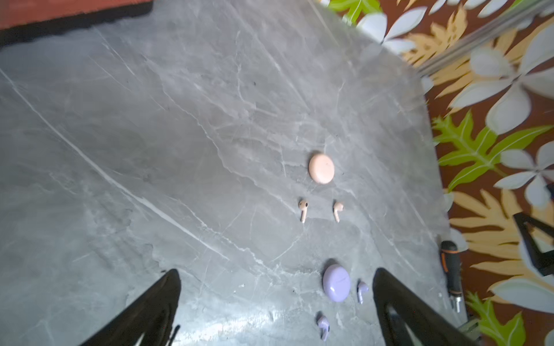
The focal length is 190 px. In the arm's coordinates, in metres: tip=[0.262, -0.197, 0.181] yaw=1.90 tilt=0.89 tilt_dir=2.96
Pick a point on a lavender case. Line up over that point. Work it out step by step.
Lavender case: at (336, 282)
Going straight down, the gripper lands at: (203, 251)
Offset right in the picture ≈ 0.194 m
Offset up in the picture ≈ -0.050 m
Picture right, in the arm's axes = (cos(yaw), sin(yaw)) = (cos(1.90), sin(1.90)) = (-0.323, 0.946)
Picture up, in the arm's axes = (-sin(yaw), cos(yaw)) = (-0.946, -0.323)
Move = offset right × picture right + offset up × picture up = 0.194 × (-0.323, 0.946) + (-0.050) × (-0.946, -0.323) = (-0.015, 0.200) m
New position = tip + move = (0.262, -0.197) + (-0.015, 0.200) = (0.247, 0.003) m
Length of the move = √((-0.015)² + 0.200²) = 0.201 m
Lined up to begin with (within 0.02 m)? 0.201 ≥ 0.02, so no
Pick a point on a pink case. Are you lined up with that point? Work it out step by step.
Pink case: at (321, 168)
Going straight down, the gripper lands at: (203, 251)
Offset right in the picture ≈ 0.178 m
Offset up in the picture ≈ 0.119 m
Picture right, in the arm's axes = (cos(yaw), sin(yaw)) = (cos(1.90), sin(1.90)) = (-0.323, 0.946)
Picture up, in the arm's axes = (-sin(yaw), cos(yaw)) = (-0.946, -0.323)
Move = offset right × picture right + offset up × picture up = 0.178 × (-0.323, 0.946) + 0.119 × (-0.946, -0.323) = (-0.170, 0.130) m
New position = tip + move = (0.262, -0.197) + (-0.170, 0.130) = (0.092, -0.067) m
Length of the move = √((-0.170)² + 0.130²) = 0.214 m
Lined up (within 0.02 m)? 0.214 ≥ 0.02, so no
